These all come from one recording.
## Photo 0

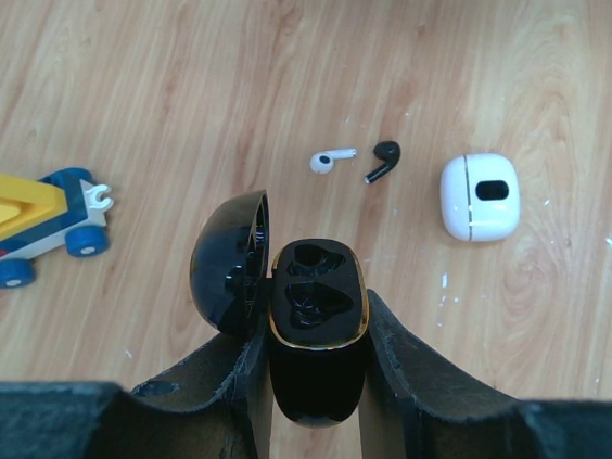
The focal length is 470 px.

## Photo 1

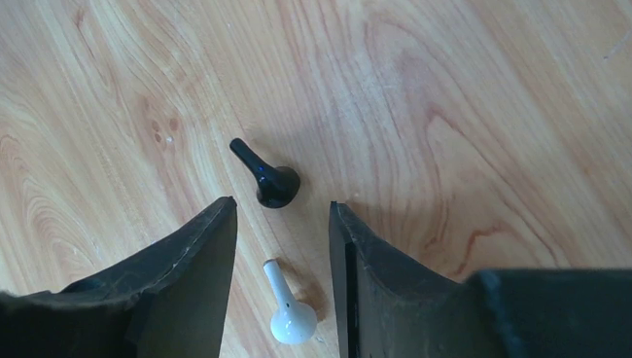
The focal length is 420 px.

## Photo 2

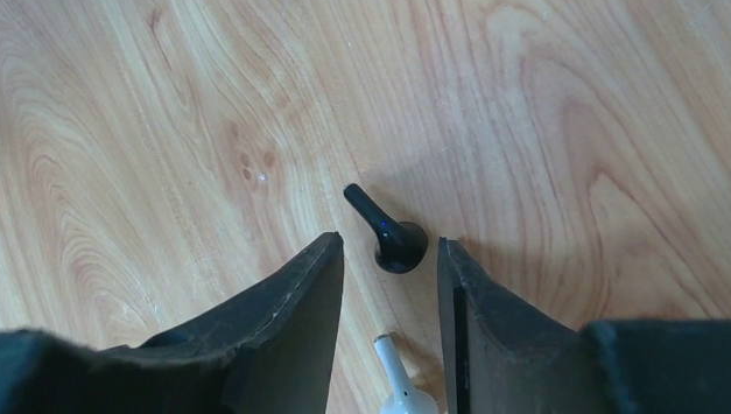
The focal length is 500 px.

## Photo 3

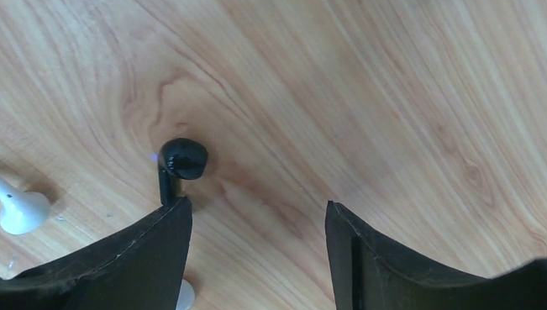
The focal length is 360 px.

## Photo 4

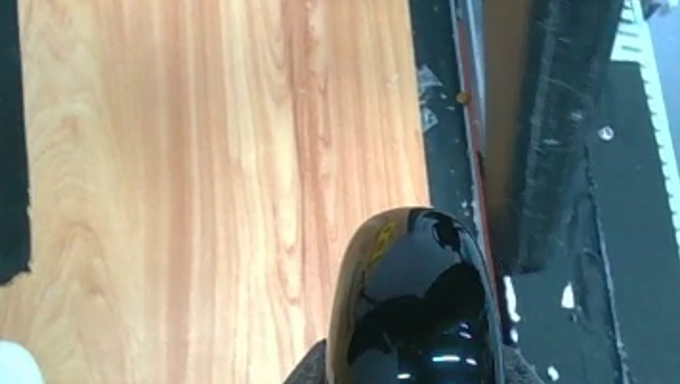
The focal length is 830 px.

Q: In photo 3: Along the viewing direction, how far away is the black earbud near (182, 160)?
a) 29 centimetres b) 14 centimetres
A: b
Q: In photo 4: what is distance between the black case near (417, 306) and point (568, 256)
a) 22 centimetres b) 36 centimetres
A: b
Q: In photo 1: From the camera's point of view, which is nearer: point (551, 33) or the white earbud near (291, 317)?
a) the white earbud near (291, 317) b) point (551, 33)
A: b
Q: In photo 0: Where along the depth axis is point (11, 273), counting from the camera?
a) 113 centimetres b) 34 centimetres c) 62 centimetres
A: b
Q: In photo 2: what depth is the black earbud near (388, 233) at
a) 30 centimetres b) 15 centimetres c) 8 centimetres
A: b
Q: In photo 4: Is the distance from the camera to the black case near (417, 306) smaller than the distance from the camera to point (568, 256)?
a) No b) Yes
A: b
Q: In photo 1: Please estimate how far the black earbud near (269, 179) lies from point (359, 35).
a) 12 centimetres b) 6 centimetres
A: b
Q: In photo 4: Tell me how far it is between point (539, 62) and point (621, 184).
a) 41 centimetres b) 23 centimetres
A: a
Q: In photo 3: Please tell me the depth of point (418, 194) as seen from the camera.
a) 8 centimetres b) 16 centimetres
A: b
